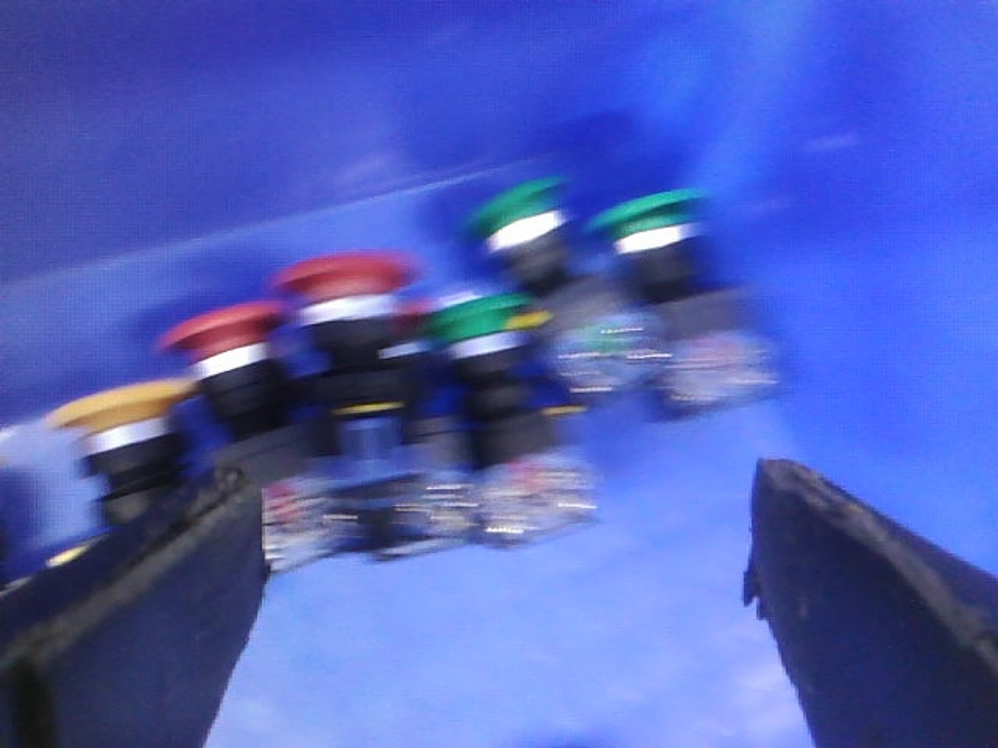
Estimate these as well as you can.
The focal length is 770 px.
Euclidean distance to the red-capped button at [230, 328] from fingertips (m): 0.117
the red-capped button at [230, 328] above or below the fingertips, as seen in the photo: above
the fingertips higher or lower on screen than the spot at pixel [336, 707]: higher
